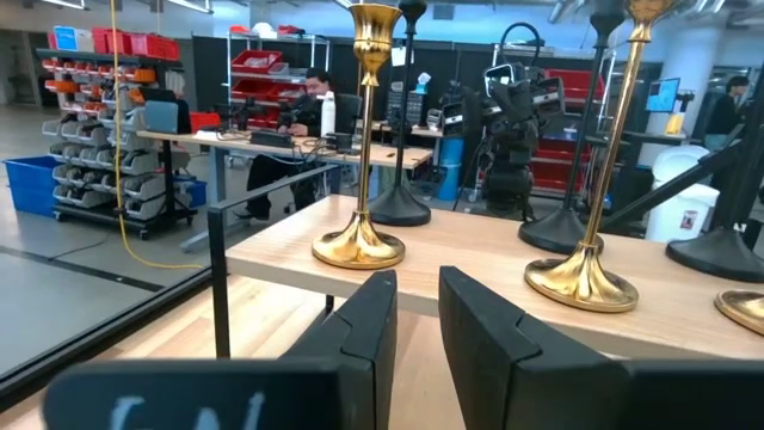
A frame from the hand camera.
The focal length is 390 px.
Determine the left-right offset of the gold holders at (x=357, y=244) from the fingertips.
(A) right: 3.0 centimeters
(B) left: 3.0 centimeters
(B) left: 3.0 centimeters
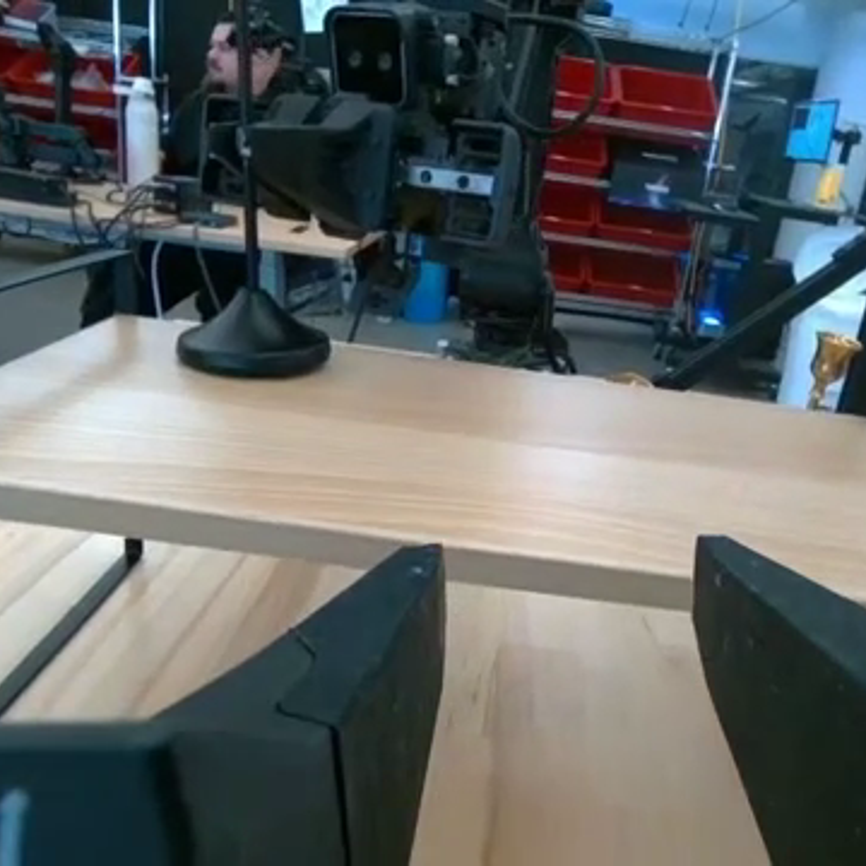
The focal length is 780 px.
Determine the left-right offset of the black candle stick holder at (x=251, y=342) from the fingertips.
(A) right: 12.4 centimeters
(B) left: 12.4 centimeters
(B) left: 12.4 centimeters
